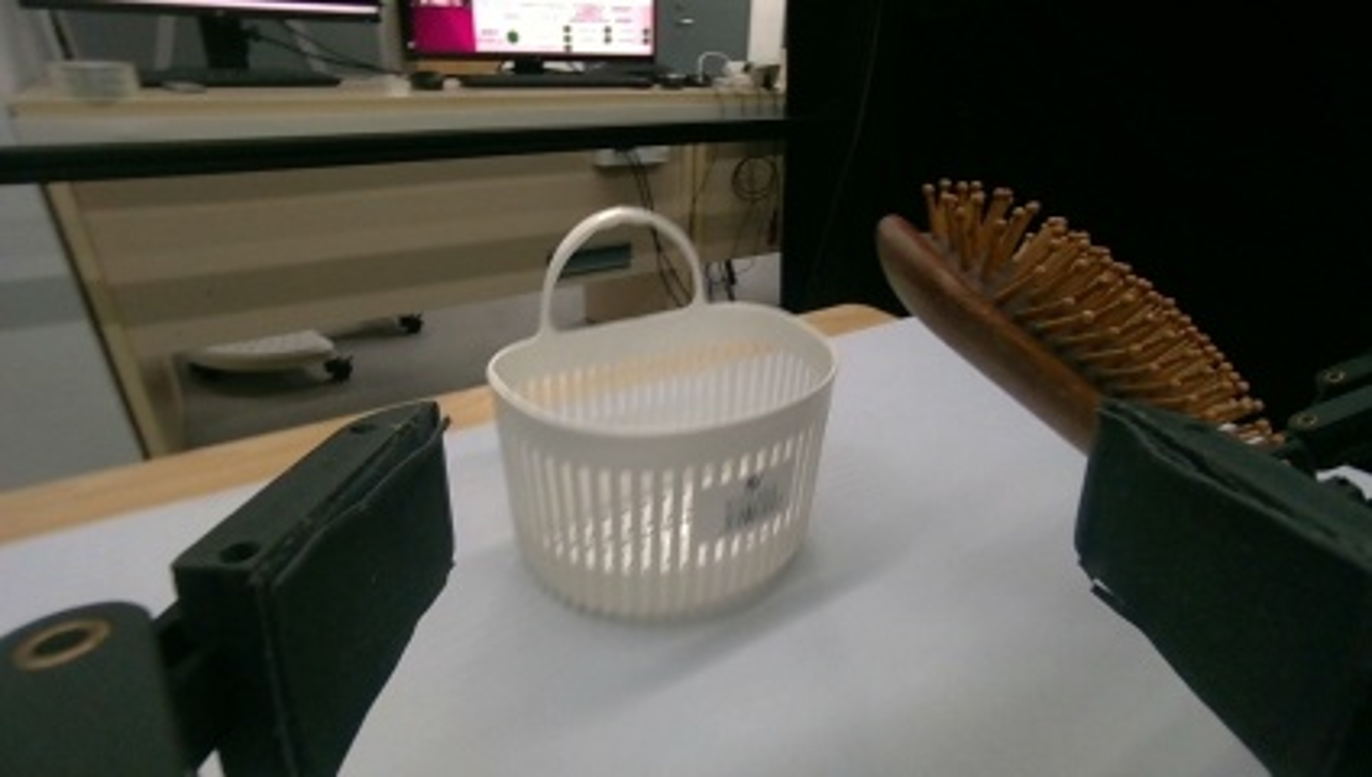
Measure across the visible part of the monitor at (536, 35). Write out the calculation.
Actual size ~ 60.6 cm
Opposite edges: (402, 35), (655, 35)
Apparent size = 655 - 402 = 253 px
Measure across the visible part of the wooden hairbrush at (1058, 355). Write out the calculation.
Actual size ~ 4.3 cm
Opposite edges: (1021, 403), (1128, 269)
Apparent size = sqrt((1128 - 1021)**2 + (403 - 269)**2) = 171 px
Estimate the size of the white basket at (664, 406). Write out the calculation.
Actual size ~ 16.2 cm
Opposite edges: (507, 346), (808, 523)
Apparent size = sqrt((808 - 507)**2 + (523 - 346)**2) = 349 px
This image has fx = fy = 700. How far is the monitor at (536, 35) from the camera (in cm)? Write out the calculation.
Distance = focal length * actual size / apparent size = 700 * 60.6 / 253 = 167.7 cm
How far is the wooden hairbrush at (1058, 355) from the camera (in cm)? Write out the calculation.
Distance = focal length * actual size / apparent size = 700 * 4.3 / 171 = 17.6 cm
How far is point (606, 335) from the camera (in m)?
0.352
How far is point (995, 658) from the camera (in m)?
0.295
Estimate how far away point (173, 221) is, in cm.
116.9
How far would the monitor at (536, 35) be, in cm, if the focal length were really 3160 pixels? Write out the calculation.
Distance = focal length * actual size / apparent size = 3160 * 60.6 / 253 = 756.9 cm
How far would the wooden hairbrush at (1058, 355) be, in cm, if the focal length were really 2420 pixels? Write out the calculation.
Distance = focal length * actual size / apparent size = 2420 * 4.3 / 171 = 60.9 cm
